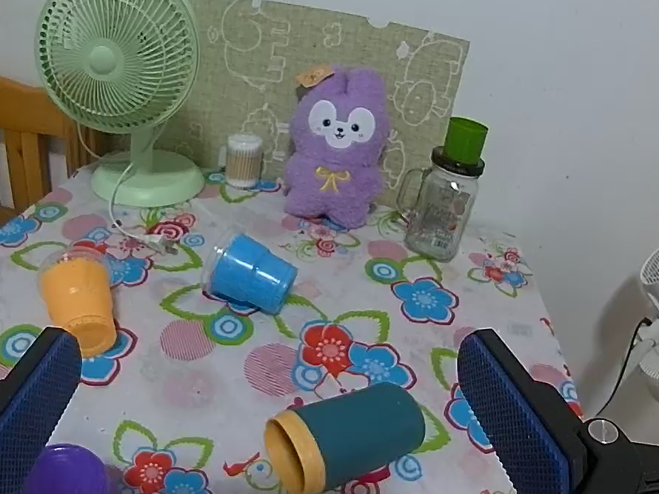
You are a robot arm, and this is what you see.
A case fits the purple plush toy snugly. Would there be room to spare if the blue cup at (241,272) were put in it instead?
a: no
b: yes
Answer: b
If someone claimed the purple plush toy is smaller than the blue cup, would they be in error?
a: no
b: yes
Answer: b
